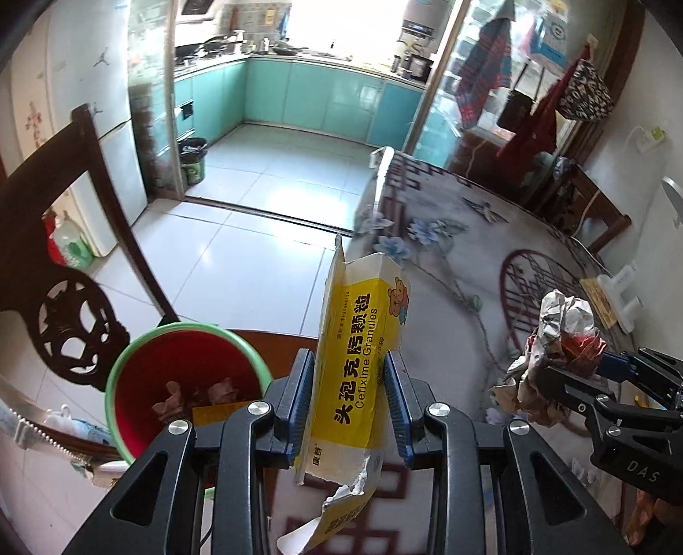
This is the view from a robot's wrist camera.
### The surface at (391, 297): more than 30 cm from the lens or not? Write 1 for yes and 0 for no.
0

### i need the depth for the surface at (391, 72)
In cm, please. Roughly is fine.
about 195 cm

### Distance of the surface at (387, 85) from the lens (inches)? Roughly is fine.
about 73 in

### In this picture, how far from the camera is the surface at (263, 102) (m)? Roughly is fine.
about 2.18 m

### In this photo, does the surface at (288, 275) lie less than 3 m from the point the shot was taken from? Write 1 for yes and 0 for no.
1

